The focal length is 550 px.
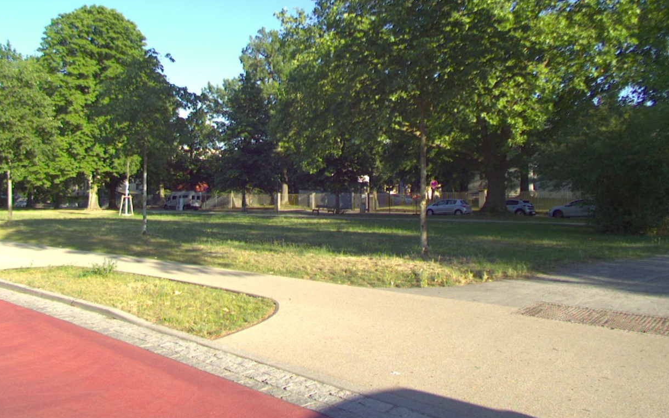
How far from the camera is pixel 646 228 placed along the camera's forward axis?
17.7 meters

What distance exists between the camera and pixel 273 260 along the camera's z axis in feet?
36.9

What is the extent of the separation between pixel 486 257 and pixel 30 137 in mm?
20117

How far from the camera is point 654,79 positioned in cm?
2230

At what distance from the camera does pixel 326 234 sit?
1871 centimetres

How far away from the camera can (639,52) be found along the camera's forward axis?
28750 mm

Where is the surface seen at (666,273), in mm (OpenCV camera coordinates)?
(5200, 971, 9484)

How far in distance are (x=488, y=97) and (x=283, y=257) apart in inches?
201

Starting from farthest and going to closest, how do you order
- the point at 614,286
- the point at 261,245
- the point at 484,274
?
the point at 261,245
the point at 484,274
the point at 614,286

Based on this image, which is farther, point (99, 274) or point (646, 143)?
point (646, 143)

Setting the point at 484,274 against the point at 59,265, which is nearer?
the point at 484,274

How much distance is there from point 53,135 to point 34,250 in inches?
419

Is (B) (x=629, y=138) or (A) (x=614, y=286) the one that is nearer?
(A) (x=614, y=286)

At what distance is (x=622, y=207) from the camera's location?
18.6 metres

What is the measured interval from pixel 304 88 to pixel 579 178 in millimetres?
14177

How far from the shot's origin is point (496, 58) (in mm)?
10146

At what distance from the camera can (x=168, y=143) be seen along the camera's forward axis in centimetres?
1624

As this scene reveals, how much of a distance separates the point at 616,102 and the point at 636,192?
15.4 ft

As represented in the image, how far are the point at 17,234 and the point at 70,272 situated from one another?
36.0 ft

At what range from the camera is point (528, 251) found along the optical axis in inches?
486

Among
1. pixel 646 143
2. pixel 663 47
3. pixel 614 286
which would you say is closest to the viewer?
pixel 614 286

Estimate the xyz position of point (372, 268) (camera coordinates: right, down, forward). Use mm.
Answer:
(624, 1019, 9805)

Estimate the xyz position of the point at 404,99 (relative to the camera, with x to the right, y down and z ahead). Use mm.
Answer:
(1224, -1905, 9969)
